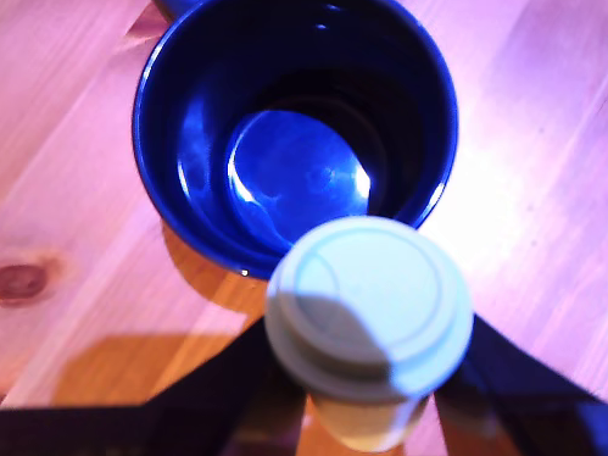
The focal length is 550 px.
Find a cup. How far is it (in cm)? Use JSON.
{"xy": [180, 142], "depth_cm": 16.0}
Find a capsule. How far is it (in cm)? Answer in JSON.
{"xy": [369, 309], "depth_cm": 8.3}
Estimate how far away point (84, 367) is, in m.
0.216
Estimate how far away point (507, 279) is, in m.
0.228
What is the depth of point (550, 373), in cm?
8.7
